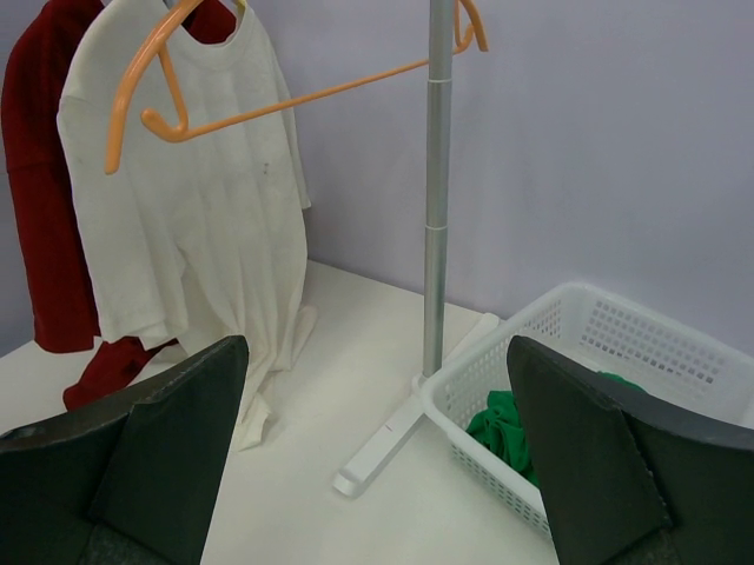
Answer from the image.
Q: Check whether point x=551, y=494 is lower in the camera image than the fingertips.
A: Yes
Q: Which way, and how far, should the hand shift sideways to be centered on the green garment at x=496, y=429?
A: Right: 11 centimeters
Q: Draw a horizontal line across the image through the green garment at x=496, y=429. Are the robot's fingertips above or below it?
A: Above
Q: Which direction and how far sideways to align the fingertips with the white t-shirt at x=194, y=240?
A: Left: 21 centimeters
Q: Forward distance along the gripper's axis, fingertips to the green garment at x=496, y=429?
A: 10 centimeters
